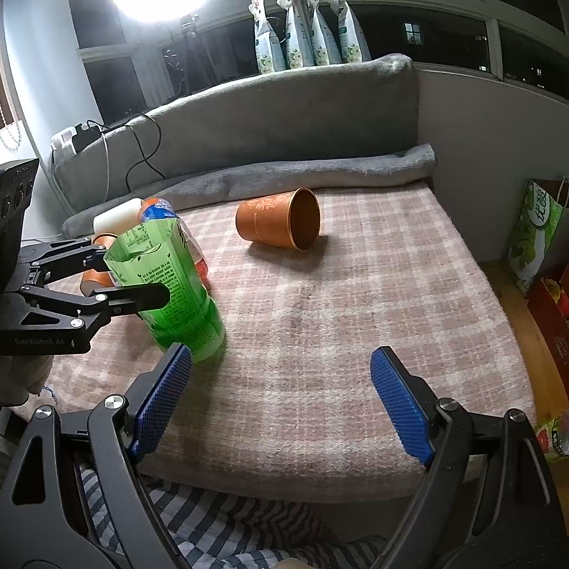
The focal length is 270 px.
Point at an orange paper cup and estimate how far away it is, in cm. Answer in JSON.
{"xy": [279, 218], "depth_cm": 28.4}
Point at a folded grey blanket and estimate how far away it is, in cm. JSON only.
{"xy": [299, 174], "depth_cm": 40.7}
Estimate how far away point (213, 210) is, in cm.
45.8
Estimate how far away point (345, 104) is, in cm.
36.8
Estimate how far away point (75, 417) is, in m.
0.060
